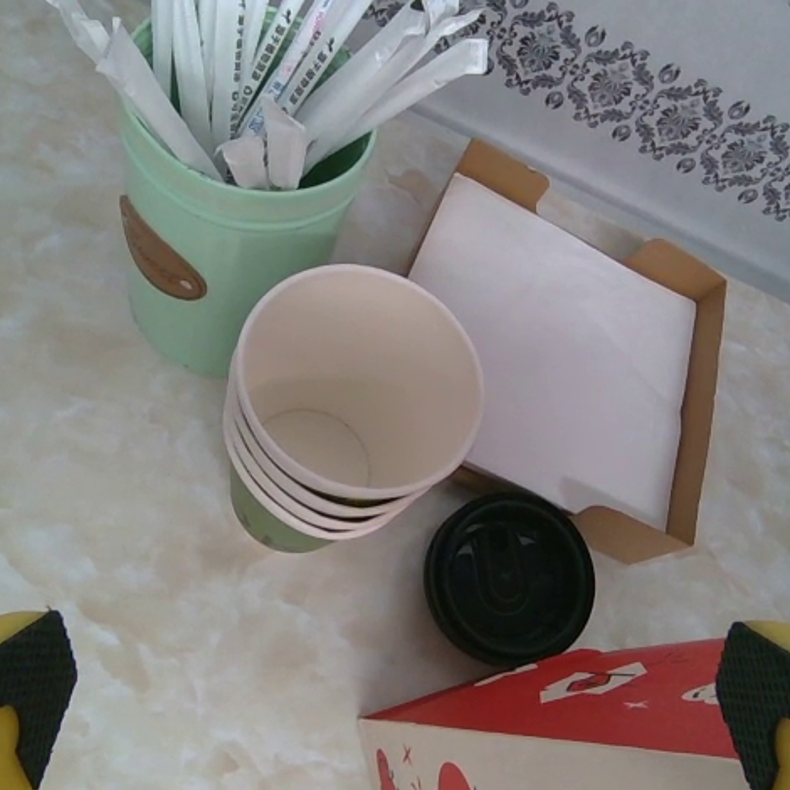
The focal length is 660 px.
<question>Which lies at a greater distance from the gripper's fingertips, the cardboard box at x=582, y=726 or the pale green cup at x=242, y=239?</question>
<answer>The pale green cup.</answer>
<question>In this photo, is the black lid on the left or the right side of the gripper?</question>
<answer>Right.</answer>
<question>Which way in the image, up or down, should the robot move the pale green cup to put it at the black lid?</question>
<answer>Down.</answer>
